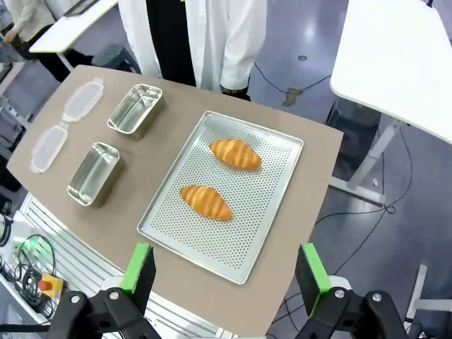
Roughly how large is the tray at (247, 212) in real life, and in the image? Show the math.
Actual size ≈ 40.9 cm
Edge pixels: (188, 260), (252, 123)
Size in the image = √((252 - 188)² + (260 - 123)²) = 151 px
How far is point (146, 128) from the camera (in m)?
0.761
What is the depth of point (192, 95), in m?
0.804
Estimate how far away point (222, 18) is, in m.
0.673
